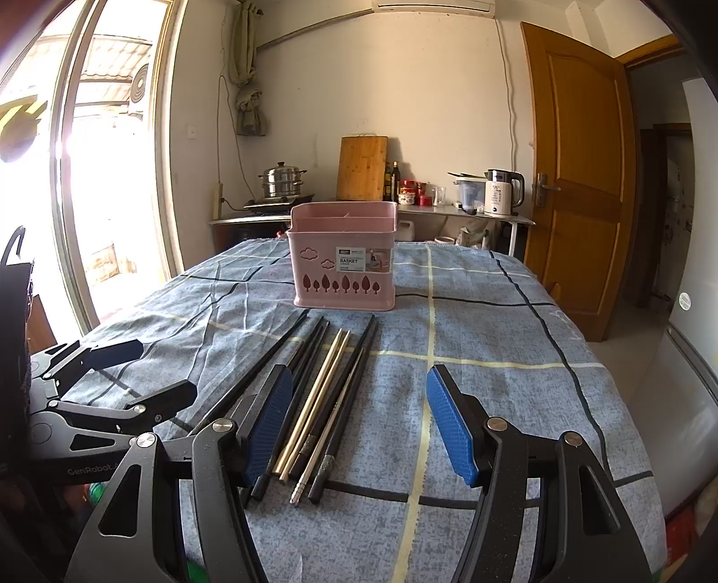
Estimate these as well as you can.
**For this image, determine the depth of the spot at pixel 238,455. Measure in m. Digits only.**
0.07

**Camera distance of the pot at 282,181 (m)? Digits only.**
1.50

**Next: the spot at pixel 320,321 or the spot at pixel 513,351, which is closer to the camera?**
spot at pixel 513,351

**Next: the spot at pixel 486,112 or the spot at pixel 256,146, which is closer to the camera?**
spot at pixel 486,112

**how about the spot at pixel 399,196, is it farther than 0.79 m from the camera**
yes

**Tell me the distance from the camera to the spot at pixel 240,132. Measure in m. Digits only.**
1.58

